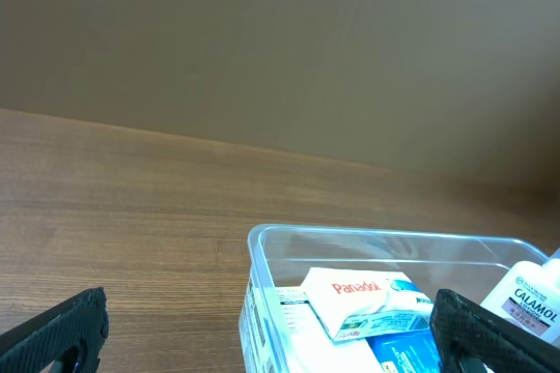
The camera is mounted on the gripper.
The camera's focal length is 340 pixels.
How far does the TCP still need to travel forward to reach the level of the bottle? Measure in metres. approx. 0.146 m
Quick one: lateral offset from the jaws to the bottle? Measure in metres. right: 0.231 m
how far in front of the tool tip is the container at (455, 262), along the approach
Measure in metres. approx. 0.212 m
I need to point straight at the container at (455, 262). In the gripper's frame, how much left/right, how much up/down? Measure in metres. right: 0.196 m; down: 0.156 m
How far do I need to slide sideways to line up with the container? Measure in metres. right: 0.196 m
